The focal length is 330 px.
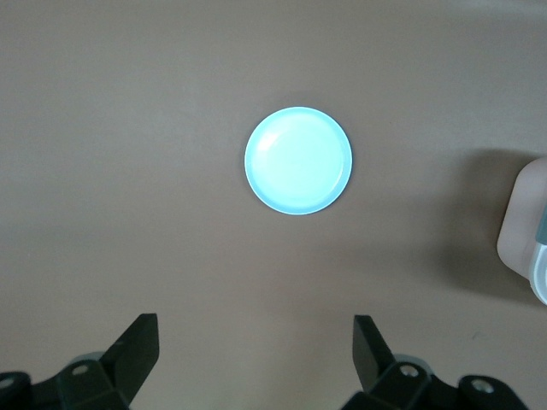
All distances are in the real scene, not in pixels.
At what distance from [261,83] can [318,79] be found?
9.8 cm

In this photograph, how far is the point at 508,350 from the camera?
1.994 ft

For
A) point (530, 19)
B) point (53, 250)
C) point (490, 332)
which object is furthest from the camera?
point (53, 250)

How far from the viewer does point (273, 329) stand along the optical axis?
640 millimetres

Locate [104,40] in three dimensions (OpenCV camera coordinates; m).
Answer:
(-0.308, -0.302, 0.589)

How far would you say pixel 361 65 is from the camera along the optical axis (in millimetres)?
559

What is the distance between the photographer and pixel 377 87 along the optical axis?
56.2 cm

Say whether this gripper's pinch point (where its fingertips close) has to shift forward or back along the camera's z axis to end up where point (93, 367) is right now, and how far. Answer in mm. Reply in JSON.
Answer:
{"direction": "back", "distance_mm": 58}

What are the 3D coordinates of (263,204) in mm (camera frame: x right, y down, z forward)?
(-23, -8, 607)

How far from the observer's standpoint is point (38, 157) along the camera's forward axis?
0.63 m

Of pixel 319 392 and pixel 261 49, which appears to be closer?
pixel 261 49

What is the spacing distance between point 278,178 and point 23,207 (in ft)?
1.67

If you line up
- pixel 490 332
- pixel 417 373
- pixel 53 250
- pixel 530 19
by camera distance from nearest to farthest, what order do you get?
pixel 417 373
pixel 530 19
pixel 490 332
pixel 53 250

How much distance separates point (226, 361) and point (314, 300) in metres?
0.22

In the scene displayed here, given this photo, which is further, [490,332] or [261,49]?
[490,332]

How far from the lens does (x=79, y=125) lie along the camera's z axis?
2.019 feet

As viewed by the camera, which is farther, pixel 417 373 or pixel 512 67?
pixel 512 67

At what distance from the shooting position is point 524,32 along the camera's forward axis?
532mm

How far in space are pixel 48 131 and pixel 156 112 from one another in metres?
0.22

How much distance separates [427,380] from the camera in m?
0.10

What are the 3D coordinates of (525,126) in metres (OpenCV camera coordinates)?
(0.418, -0.138, 0.551)

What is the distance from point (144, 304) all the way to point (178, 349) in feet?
0.37

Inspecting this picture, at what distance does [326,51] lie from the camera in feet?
1.84

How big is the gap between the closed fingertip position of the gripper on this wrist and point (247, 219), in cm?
45.4

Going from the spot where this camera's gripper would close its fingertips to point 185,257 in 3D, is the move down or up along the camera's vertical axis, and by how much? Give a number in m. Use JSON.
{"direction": "down", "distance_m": 0.031}

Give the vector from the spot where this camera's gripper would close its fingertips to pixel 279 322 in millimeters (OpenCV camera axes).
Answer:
(17, 157, 473)

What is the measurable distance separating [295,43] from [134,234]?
45.7cm
